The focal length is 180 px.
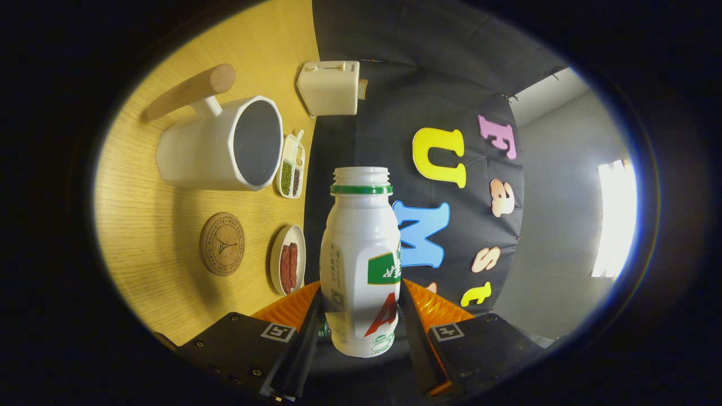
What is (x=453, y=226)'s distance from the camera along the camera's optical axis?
766 millimetres

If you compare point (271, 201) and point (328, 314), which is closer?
point (328, 314)

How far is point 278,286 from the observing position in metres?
0.295

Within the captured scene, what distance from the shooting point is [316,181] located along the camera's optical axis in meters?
0.696

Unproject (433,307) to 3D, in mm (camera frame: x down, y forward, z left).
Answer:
(67, 91, -41)

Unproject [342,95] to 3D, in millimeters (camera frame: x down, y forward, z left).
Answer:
(-352, 402, 59)

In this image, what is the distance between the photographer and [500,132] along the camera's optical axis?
2.506ft

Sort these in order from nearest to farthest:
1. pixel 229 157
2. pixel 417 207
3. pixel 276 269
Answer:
pixel 229 157 → pixel 276 269 → pixel 417 207

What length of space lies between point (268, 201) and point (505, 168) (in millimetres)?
1090

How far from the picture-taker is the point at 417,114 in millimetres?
715

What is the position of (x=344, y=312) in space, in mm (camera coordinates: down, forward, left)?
(73, 97, 13)

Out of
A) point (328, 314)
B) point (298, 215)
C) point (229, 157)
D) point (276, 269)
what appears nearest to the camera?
point (229, 157)

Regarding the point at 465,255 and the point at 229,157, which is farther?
the point at 465,255

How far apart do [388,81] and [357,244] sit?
0.961 metres

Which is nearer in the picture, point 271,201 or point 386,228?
point 386,228

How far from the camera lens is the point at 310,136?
1.992ft

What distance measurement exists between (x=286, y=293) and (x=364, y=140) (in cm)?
66.7

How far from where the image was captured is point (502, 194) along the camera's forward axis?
0.786 meters

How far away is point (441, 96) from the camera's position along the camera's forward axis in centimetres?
71.8

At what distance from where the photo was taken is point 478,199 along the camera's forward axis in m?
0.771

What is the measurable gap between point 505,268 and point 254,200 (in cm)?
125.8

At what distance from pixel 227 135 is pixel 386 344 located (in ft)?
0.668
